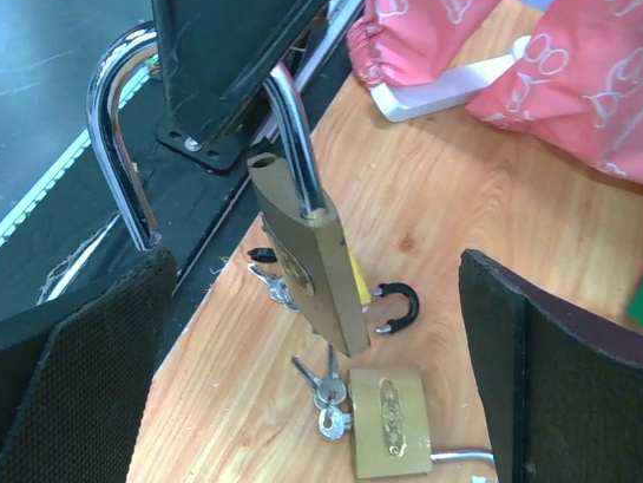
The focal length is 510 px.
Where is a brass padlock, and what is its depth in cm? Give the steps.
Pixel: (392, 442)
Edges: (351, 424), (428, 417)
Span in the image = √((428 − 351)² + (424 − 417)²) = 77 px
Physical span ≈ 5.2 cm
Distance = focal length × physical span ÷ span in the image = 510 × 5.2 ÷ 77 = 34.4 cm
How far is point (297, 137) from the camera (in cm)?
12.7
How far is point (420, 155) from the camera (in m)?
0.451
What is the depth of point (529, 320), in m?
0.096
